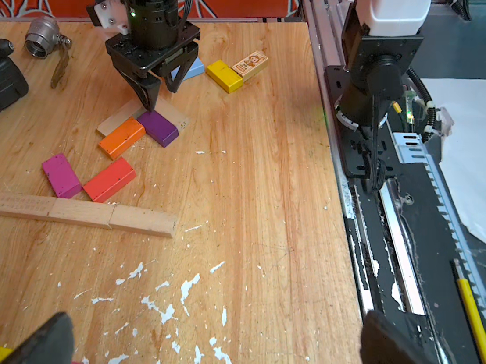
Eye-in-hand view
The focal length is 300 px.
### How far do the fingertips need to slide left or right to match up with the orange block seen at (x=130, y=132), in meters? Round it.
Left: 0.12 meters

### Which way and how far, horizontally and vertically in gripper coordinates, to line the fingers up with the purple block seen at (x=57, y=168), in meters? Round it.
Left: 0.21 meters, then down: 0.10 meters

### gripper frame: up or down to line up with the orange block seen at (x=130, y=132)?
Down

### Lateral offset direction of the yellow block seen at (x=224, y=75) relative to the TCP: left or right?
Right

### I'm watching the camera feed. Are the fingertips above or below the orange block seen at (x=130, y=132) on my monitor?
Below

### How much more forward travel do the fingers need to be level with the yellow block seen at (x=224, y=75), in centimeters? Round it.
42 centimeters

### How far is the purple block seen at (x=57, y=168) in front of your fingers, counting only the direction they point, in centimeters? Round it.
28 centimeters

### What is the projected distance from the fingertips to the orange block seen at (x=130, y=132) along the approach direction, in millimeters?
328 millimeters

